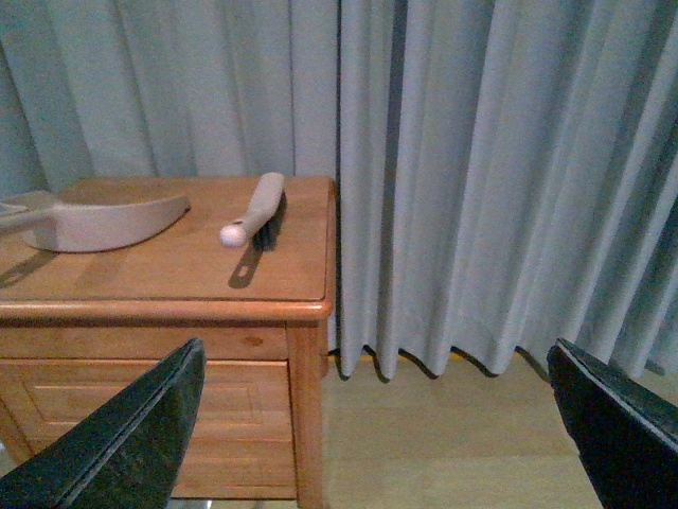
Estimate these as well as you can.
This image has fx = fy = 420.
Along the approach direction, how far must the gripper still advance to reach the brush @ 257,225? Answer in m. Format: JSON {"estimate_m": 0.373}
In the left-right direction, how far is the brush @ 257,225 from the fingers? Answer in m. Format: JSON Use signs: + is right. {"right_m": -0.104}
